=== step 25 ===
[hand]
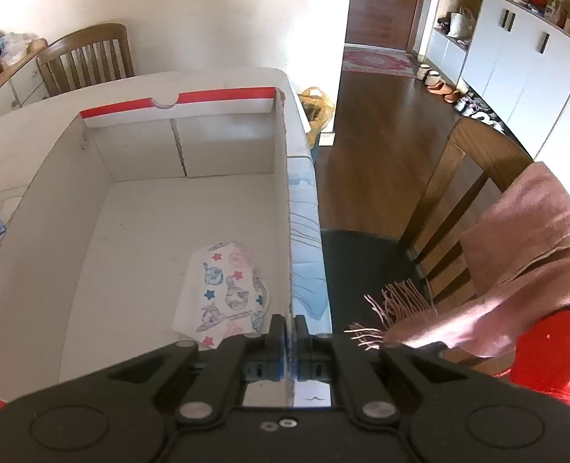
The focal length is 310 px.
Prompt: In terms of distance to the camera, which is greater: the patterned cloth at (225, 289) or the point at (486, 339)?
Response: That would be the point at (486, 339).

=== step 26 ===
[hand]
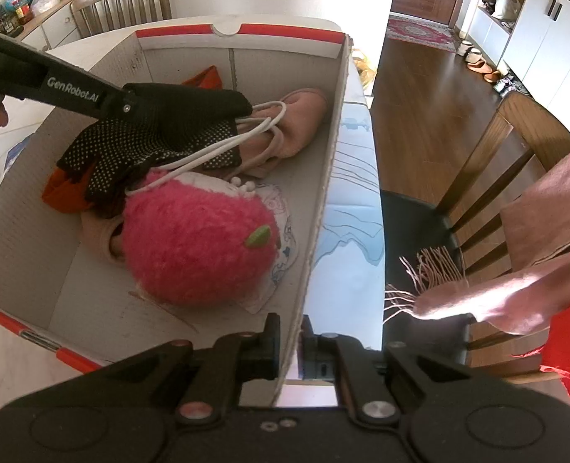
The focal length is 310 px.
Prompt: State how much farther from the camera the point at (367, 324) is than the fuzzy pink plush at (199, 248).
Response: Something like 70 mm.

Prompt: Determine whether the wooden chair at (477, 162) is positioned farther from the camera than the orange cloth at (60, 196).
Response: Yes.

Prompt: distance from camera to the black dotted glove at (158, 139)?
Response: It's 208 mm away.

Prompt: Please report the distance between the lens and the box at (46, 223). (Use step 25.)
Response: The box at (46, 223) sits about 212 mm away.

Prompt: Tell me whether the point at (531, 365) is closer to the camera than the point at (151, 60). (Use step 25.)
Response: Yes.

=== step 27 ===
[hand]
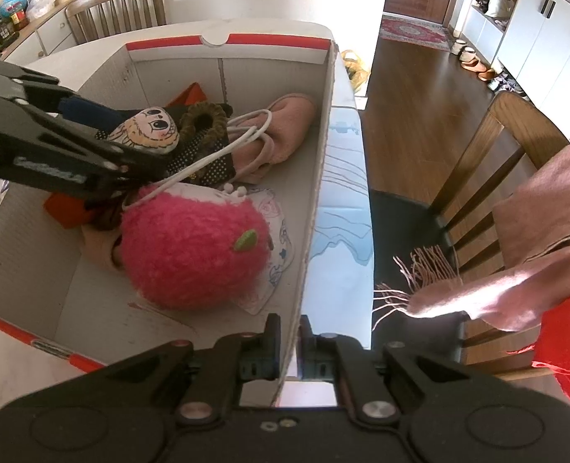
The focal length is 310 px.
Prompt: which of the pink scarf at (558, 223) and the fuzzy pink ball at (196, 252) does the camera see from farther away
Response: Probably the pink scarf.

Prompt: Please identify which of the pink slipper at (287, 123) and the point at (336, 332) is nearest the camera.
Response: It's the point at (336, 332).

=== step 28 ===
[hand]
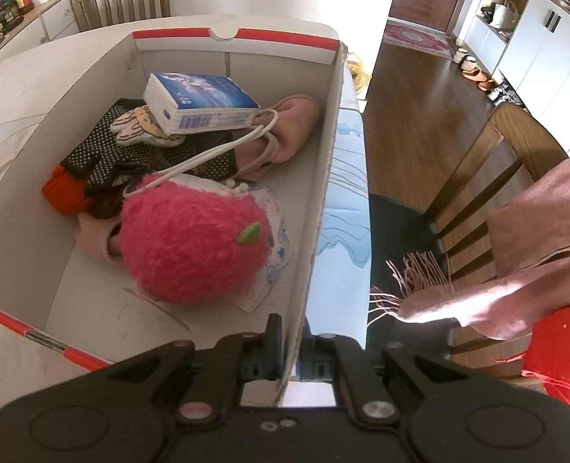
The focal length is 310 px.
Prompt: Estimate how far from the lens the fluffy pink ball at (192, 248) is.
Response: Looks like 152 mm.

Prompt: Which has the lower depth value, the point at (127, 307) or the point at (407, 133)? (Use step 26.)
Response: Closer: the point at (127, 307)

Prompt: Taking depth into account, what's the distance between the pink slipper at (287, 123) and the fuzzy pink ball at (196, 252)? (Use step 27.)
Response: Best guess: 150 mm.

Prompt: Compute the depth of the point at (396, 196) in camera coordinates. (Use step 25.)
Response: 1346 mm, roughly.

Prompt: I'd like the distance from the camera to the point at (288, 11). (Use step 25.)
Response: It's about 980 mm away.

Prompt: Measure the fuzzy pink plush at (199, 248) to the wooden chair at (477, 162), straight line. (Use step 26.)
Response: Best guess: 574 mm.

